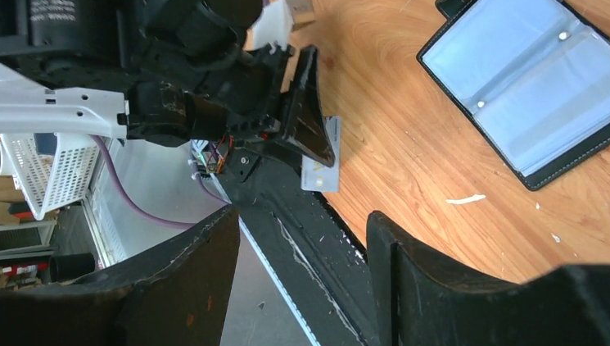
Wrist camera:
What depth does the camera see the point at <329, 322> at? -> That's 39.6 centimetres.
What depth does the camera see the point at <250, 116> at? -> That's 33.9 centimetres.
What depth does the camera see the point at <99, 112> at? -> That's 37.7 centimetres.
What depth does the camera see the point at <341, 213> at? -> That's 38.9 centimetres.
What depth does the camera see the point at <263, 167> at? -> That's 46.9 centimetres.
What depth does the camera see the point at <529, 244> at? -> That's 26.9 centimetres.
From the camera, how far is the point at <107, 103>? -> Estimated at 38.0 centimetres.
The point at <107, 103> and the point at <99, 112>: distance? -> I get 1.3 centimetres.
